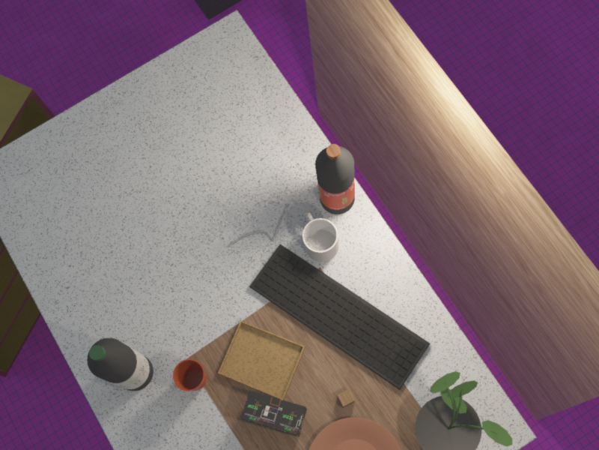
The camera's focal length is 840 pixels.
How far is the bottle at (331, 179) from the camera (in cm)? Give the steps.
True size ≈ 8.5 cm
Edges: (316, 180), (354, 178)
Apparent size = √((354 − 316)² + (180 − 178)²) = 38 px
Distance = focal length × true size ÷ apparent size = 840 × 8.5 ÷ 38 = 187.9 cm
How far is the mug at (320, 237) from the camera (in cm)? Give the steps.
True size ≈ 10.3 cm
Edges: (320, 218), (320, 261)
Apparent size = 261 − 218 = 43 px
Distance = focal length × true size ÷ apparent size = 840 × 10.3 ÷ 43 = 201.2 cm
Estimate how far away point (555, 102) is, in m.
3.15
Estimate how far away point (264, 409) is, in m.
1.90
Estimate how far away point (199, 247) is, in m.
2.10
